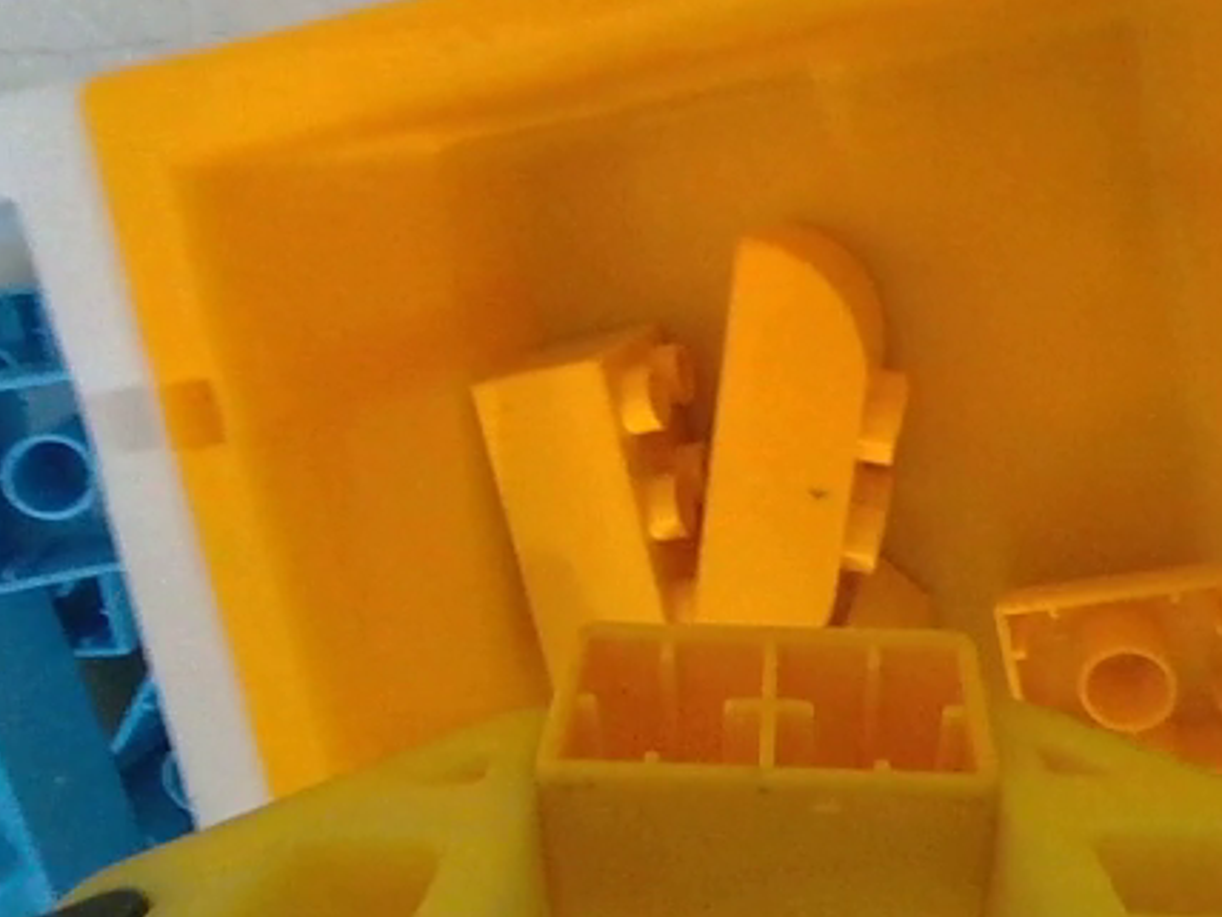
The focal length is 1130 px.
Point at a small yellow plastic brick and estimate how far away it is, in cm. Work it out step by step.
Position in the image: (806, 412)
Edge pixels: (718, 420), (894, 442)
Size in pixels = √((894 - 718)² + (442 - 420)²) = 177 px
Actual size ≈ 2.3 cm
Depth = focal length × actual size / size in pixels = 1130 × 2.3 / 177 = 14.7 cm
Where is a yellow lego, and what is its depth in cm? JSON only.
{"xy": [1132, 652], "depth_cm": 15.2}
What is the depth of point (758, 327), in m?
0.145
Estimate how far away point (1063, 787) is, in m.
0.074
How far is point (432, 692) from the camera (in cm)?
13.9
